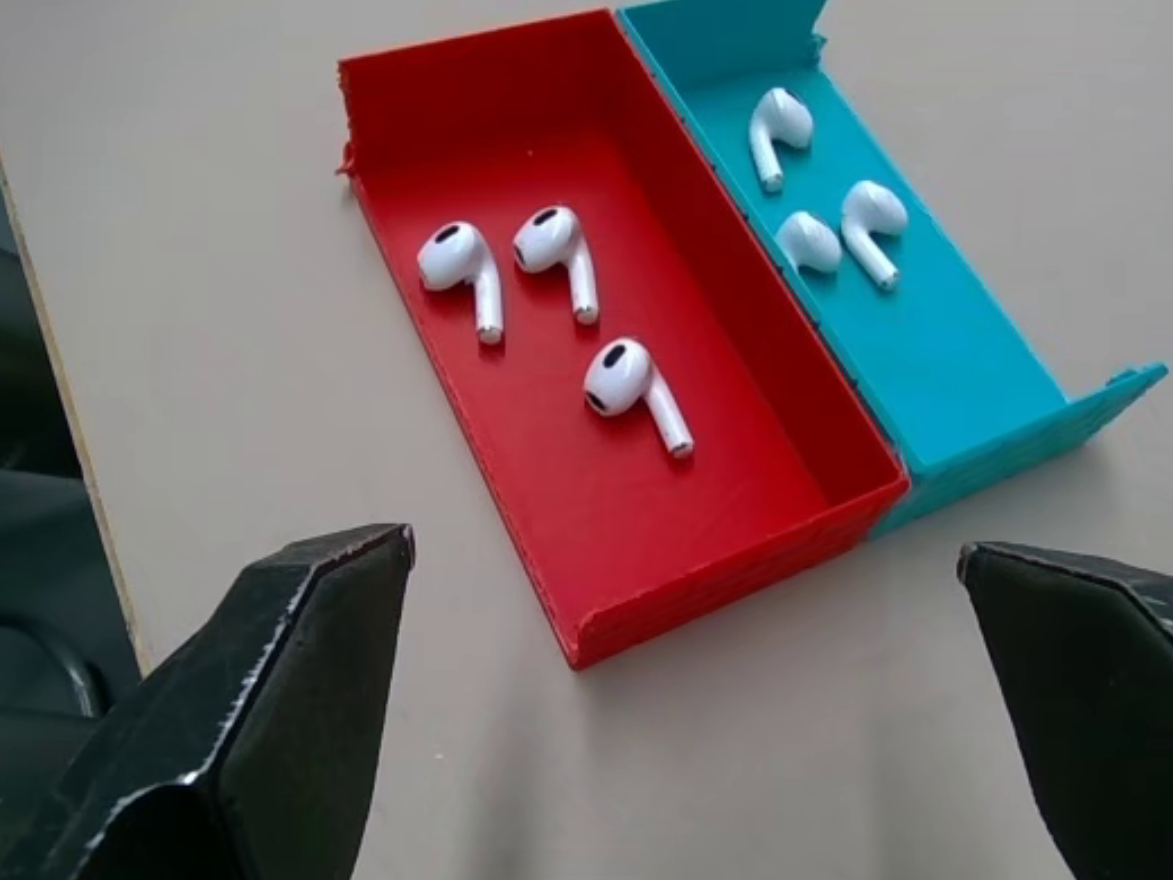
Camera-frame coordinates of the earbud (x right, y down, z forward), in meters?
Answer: (-0.001, -0.029, 0.202)
